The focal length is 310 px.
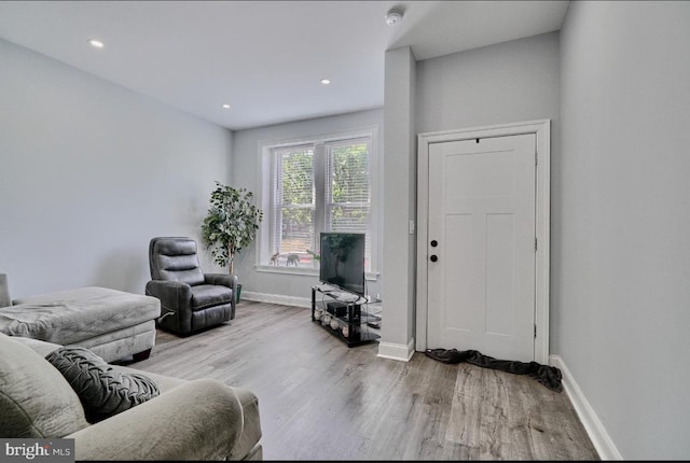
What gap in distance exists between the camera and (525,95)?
2.36 m

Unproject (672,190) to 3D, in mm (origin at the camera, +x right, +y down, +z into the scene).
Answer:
(1001, -127, 936)

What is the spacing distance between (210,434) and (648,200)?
4.95 ft

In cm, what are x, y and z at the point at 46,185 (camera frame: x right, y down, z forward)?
(-265, -41, 271)

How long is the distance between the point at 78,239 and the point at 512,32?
4.15m

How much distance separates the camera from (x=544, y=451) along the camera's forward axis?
1082 millimetres

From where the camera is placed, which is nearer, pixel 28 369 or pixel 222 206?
pixel 28 369

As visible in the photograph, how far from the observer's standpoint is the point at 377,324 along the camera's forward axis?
3.26 metres

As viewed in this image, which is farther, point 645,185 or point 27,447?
point 645,185

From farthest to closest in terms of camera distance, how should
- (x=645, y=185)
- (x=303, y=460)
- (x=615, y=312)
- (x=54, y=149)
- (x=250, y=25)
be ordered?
(x=54, y=149) → (x=250, y=25) → (x=615, y=312) → (x=645, y=185) → (x=303, y=460)

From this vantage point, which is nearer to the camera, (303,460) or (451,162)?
(303,460)

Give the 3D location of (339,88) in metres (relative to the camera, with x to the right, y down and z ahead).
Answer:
(-0.06, -1.51, 3.24)

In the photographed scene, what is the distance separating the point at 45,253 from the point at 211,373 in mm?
1970

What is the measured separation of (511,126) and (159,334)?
3.73m

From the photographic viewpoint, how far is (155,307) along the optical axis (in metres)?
2.52

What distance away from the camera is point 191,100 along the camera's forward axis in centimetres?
358

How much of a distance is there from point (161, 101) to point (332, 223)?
8.24 ft

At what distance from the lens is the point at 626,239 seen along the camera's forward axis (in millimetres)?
1209

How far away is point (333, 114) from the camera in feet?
13.2

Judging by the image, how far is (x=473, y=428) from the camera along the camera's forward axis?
4.82ft

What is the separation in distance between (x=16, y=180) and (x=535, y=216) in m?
4.18

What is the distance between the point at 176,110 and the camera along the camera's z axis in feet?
12.5

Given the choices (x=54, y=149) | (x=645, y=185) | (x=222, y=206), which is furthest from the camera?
(x=222, y=206)
